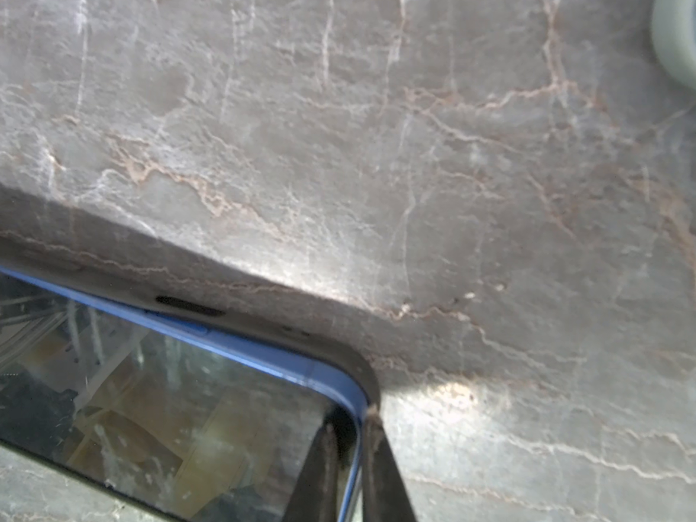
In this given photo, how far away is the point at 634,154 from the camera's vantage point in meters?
0.077

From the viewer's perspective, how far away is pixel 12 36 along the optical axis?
9.9cm

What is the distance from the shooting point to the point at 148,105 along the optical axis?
0.319 feet

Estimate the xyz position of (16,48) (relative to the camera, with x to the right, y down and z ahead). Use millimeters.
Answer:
(-87, -52, 100)

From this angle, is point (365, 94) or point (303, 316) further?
point (303, 316)

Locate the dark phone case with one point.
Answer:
[109, 277]

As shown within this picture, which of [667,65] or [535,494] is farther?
[535,494]

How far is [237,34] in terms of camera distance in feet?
0.283

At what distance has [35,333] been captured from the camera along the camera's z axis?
0.119 meters

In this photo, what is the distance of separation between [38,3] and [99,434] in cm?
11.5

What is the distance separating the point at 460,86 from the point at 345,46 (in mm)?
25

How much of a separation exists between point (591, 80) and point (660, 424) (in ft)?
0.245

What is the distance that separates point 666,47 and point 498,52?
1.09 inches

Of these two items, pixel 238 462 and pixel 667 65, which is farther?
pixel 238 462

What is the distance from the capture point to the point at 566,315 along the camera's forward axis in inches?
3.62

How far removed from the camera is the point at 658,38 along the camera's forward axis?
6.7 centimetres

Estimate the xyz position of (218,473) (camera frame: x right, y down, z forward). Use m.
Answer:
(-0.037, 0.057, 0.123)

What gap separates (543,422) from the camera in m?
0.103
